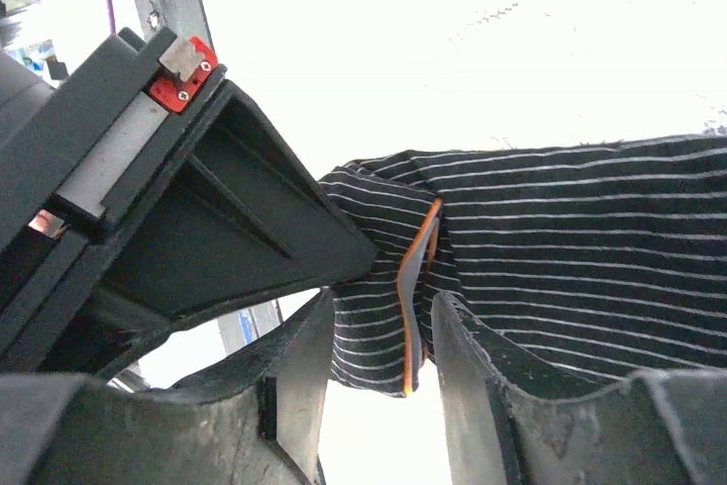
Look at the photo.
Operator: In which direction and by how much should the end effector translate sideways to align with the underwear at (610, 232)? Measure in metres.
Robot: 0.066 m right
